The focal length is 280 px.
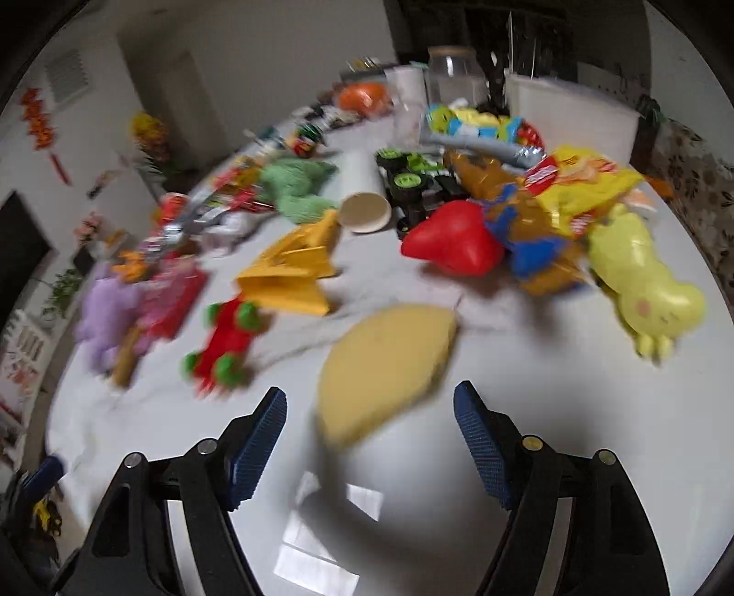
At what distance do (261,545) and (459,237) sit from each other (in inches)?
7.51

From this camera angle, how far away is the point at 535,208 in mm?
96

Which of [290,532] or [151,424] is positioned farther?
[151,424]

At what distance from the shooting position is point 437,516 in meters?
0.100

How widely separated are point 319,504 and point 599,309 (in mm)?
202

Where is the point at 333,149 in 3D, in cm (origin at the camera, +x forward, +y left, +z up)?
(37.2, 5.5, 25.7)

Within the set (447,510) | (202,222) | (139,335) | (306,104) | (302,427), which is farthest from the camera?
(306,104)

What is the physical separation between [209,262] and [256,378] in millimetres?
158

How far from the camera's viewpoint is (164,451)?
137 millimetres

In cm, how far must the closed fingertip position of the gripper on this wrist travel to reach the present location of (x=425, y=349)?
3.3

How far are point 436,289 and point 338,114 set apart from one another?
1.581ft

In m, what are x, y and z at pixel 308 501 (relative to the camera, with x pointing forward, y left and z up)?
(0.113, 0.030, -0.089)

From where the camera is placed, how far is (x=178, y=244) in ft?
0.768

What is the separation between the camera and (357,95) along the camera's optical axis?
41.7 cm

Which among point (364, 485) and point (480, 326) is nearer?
point (364, 485)

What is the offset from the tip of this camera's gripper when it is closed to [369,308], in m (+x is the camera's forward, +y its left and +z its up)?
(0.046, 0.002, 0.042)

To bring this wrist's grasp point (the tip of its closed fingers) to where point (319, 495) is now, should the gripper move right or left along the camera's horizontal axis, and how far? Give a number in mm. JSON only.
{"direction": "left", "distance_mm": 26}

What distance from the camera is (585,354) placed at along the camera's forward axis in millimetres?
127

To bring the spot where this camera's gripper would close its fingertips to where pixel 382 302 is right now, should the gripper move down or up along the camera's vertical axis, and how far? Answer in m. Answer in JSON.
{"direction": "up", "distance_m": 0.046}

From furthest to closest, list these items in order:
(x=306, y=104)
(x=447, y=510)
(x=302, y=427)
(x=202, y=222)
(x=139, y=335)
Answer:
(x=306, y=104), (x=202, y=222), (x=139, y=335), (x=302, y=427), (x=447, y=510)

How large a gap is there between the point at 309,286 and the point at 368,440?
0.308 feet

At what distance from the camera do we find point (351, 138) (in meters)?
0.392

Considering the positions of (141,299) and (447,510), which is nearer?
(447,510)

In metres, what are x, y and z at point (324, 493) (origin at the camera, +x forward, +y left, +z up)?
(0.115, 0.022, -0.084)

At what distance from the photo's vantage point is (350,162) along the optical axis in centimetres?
23.6

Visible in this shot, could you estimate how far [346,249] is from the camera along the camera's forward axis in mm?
214

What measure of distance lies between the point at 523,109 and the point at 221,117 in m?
3.962
